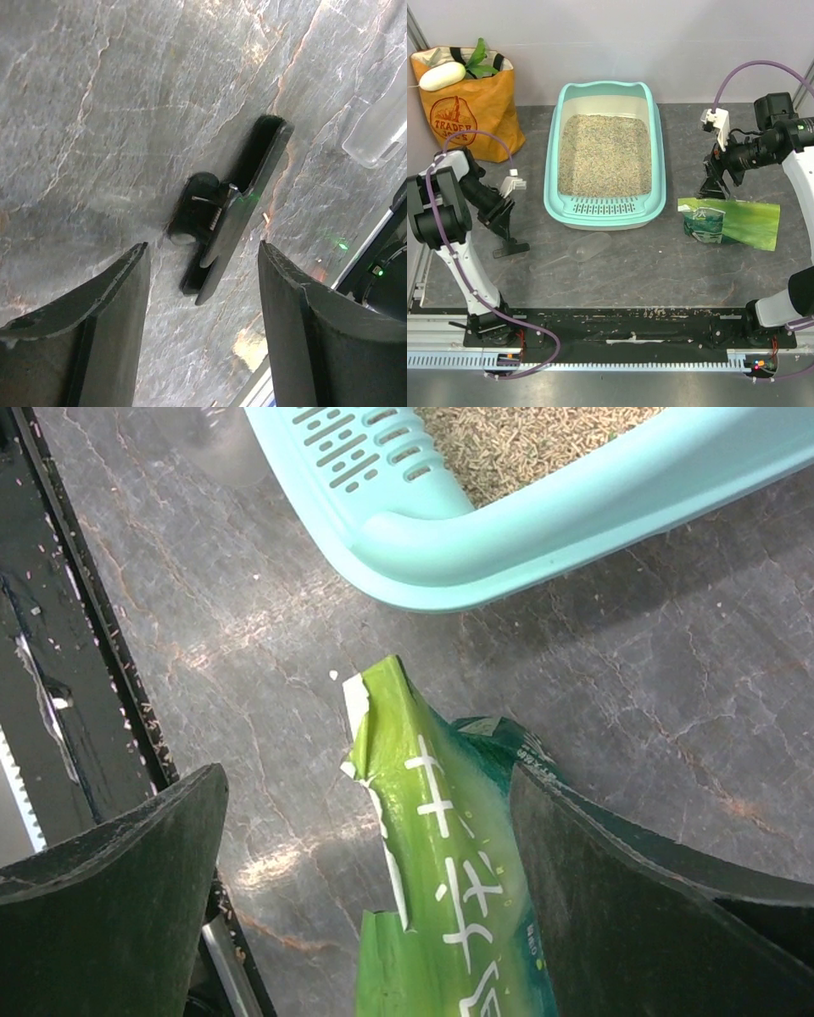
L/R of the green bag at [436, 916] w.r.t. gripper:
right
